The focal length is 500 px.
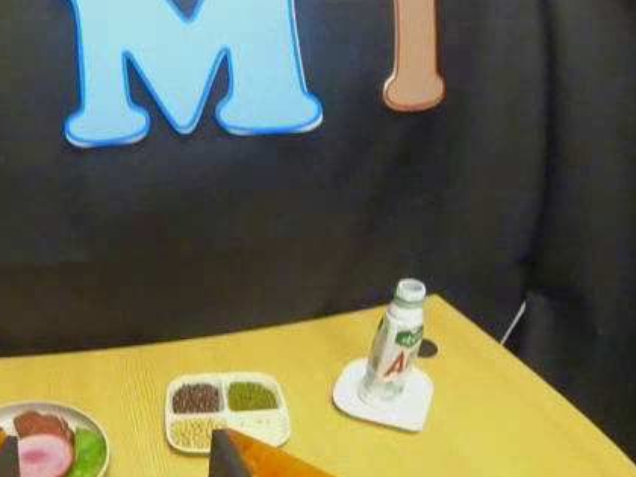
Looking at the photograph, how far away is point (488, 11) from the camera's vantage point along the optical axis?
782mm

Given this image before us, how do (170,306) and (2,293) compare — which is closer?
(2,293)

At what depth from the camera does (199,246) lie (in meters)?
0.700

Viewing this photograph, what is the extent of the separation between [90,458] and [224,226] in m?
0.404

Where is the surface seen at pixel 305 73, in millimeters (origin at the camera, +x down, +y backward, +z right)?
(-262, -669, -4)

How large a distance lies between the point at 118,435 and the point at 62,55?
555 millimetres

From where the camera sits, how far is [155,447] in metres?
0.528

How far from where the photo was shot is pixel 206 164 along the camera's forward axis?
65.5 centimetres

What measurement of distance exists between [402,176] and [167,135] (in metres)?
0.392

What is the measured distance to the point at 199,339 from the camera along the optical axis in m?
0.775

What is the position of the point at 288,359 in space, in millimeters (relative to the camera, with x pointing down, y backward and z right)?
(213, -757, -38)

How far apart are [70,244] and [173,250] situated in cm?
14.7

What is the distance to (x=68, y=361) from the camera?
0.665 meters

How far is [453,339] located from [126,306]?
56.5cm

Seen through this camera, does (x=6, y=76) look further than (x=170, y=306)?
No

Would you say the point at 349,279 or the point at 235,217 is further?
the point at 349,279

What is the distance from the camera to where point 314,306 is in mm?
843

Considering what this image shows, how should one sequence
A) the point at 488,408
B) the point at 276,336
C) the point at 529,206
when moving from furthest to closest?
the point at 529,206, the point at 276,336, the point at 488,408

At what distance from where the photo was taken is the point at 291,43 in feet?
2.108

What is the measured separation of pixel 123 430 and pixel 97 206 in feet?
1.122

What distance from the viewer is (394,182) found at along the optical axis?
2.665 feet

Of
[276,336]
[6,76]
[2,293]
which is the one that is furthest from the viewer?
[276,336]

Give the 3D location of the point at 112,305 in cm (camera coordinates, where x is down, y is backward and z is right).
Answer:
(11.4, -67.4, -29.6)
